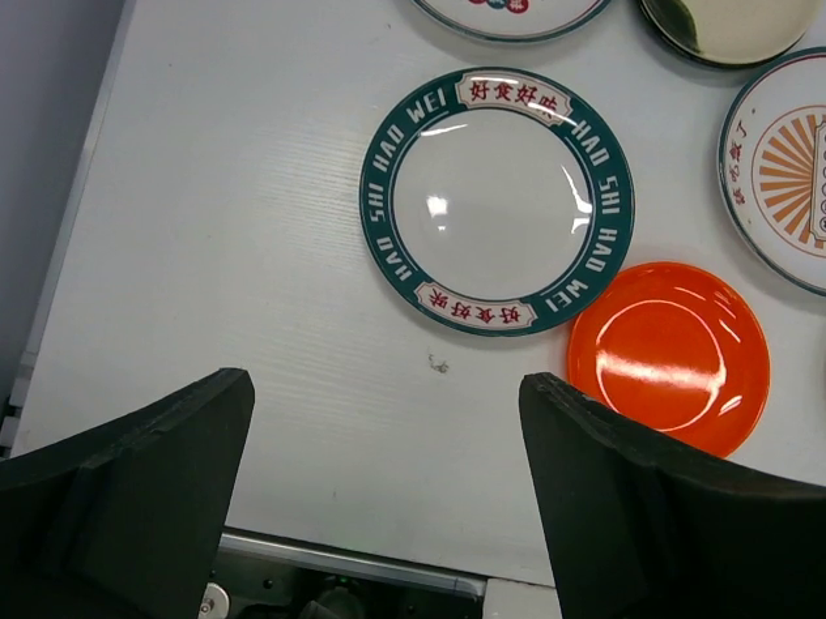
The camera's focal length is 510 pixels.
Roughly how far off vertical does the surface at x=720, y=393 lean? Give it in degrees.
83

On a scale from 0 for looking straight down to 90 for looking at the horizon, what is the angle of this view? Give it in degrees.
7

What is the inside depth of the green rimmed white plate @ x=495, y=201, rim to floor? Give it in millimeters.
18

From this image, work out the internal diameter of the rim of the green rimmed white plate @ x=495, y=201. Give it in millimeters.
187

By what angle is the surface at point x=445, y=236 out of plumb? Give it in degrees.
89

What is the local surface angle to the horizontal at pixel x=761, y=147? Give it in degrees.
2

